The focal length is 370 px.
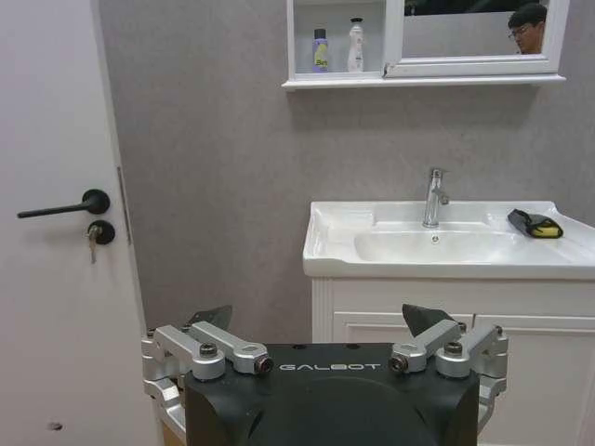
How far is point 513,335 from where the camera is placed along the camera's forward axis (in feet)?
0.969
